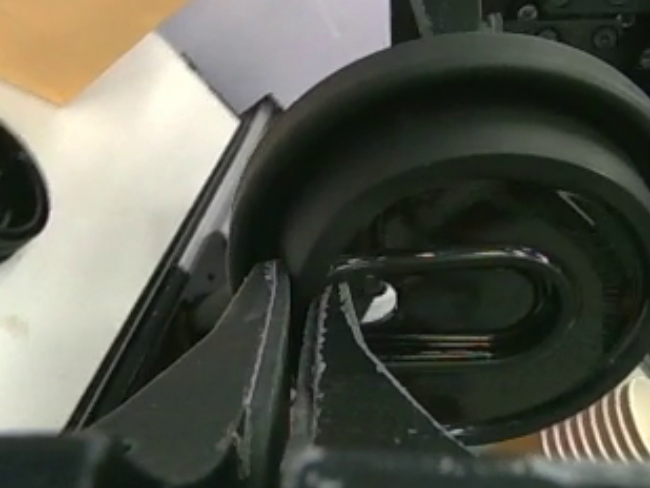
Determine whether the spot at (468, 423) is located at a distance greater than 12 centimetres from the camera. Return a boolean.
true
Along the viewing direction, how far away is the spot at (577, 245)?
The camera is 14.3 centimetres from the spot at (577, 245).
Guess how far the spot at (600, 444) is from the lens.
It's roughly 70.3 centimetres from the lens.
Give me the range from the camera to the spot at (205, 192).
Close to 68.1 centimetres.
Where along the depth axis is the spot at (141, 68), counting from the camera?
Close to 69.0 centimetres.
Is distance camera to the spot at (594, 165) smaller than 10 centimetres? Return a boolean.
false
